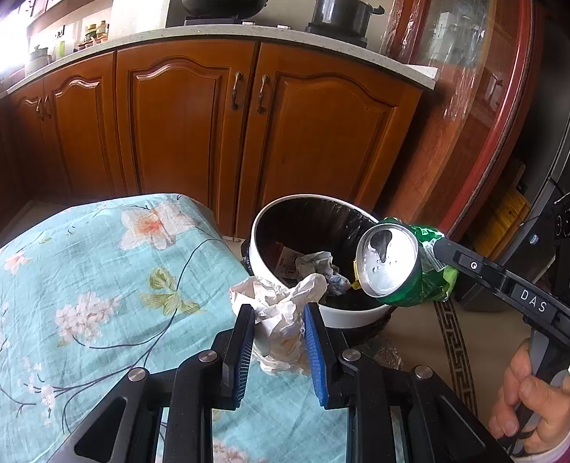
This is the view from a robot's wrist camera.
What's the distance to the surface at x=318, y=450 from the camera position in cm? Number only.
12.5

Where in the image can you see the crumpled white paper wad? Not visible? Then just say skip.
x=277, y=306

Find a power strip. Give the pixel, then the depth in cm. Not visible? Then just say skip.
skip

Estimate the camera's range to the white trash bin. Measure in cm. Number only. Not visible? Then just say skip.
20.9

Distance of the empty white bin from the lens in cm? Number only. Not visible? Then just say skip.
skip

